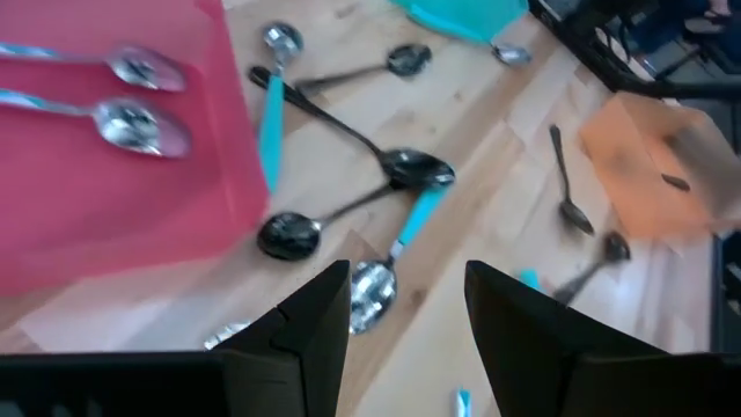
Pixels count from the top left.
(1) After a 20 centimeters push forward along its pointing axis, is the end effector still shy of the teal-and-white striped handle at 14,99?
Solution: No.
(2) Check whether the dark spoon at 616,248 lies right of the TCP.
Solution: Yes.
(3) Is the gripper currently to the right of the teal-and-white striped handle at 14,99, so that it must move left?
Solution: Yes.
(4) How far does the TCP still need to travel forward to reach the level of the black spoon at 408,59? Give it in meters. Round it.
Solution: Approx. 0.34 meters.
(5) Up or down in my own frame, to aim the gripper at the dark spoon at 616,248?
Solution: Down.
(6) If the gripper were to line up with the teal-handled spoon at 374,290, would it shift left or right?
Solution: Left.
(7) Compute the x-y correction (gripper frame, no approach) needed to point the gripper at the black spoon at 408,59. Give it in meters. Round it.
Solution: 0.03 meters to the right / 0.07 meters up.
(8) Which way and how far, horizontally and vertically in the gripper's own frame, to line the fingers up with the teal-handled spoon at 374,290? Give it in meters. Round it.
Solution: 0.01 meters to the left / 0.09 meters down.
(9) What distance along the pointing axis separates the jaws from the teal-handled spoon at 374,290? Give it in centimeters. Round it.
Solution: Approx. 14 centimeters.
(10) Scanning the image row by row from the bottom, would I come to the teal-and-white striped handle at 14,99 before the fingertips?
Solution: No.
